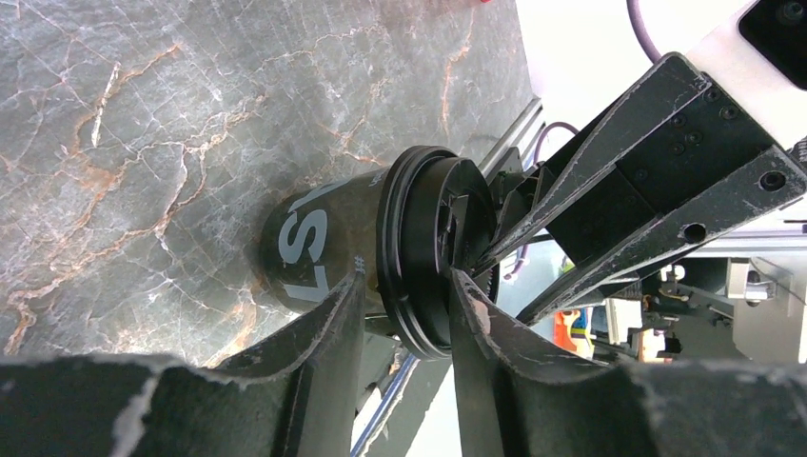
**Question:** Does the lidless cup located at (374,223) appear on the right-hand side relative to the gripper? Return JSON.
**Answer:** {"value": false}

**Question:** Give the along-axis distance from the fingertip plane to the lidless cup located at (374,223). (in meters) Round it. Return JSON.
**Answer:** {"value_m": 0.02}

